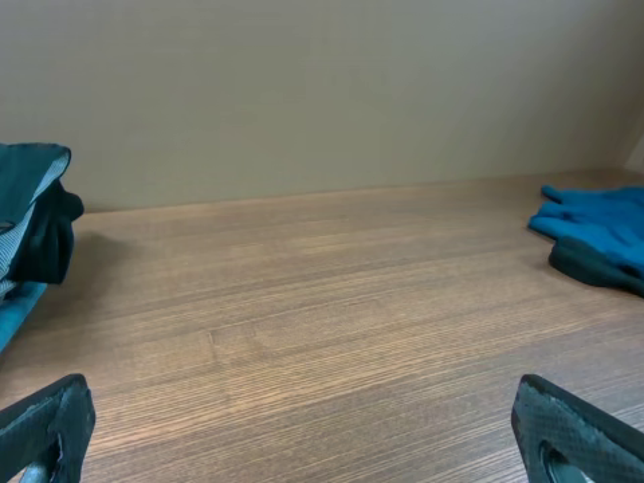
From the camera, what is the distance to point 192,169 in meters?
0.583

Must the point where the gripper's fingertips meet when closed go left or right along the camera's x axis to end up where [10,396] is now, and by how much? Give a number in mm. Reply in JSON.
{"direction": "left", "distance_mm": 216}

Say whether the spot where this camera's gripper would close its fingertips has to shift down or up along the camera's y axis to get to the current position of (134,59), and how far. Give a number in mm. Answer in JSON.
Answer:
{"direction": "up", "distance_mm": 244}

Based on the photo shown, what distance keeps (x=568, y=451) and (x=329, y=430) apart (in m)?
0.243

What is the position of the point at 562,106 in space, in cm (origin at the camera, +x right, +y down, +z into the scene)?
(43.2, -24.2, 79.3)

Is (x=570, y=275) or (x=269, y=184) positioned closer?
(x=570, y=275)

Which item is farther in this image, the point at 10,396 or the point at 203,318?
the point at 203,318

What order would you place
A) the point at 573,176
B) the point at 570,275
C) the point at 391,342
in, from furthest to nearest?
1. the point at 573,176
2. the point at 570,275
3. the point at 391,342

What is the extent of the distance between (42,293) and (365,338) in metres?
0.306

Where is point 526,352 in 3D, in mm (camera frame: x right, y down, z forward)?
(181, 98, 391)

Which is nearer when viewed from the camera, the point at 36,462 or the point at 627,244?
the point at 36,462

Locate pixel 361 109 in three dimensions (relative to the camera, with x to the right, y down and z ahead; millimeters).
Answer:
(57, -193, 639)

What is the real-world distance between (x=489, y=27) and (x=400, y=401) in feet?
1.896

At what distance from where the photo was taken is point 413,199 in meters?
0.691

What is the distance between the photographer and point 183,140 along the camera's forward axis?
1.833 ft

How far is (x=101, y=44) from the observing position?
0.472 metres

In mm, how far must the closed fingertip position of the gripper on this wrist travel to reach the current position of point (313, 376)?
257

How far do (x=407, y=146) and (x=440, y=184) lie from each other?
3.98 inches

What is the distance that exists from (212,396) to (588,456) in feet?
0.930

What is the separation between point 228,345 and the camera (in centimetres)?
36.4

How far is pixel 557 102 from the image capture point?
78.1 cm

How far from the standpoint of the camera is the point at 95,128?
51.0 cm

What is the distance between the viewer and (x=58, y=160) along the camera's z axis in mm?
392

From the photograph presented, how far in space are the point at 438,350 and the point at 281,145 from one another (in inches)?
14.44

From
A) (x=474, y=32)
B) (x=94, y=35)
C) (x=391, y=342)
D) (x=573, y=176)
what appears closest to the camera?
(x=391, y=342)

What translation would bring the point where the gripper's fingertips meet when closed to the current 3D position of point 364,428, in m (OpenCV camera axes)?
(0.033, 0.096, 0.208)

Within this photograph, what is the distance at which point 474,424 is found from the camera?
1.033 feet
